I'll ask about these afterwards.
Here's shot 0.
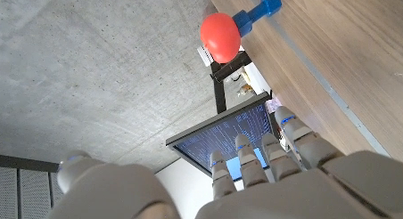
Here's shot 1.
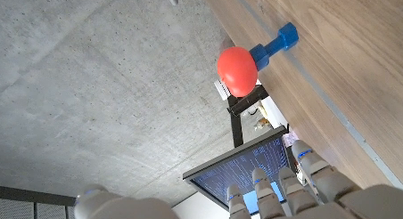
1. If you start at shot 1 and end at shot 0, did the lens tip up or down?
Down
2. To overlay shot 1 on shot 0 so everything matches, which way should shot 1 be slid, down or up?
Up
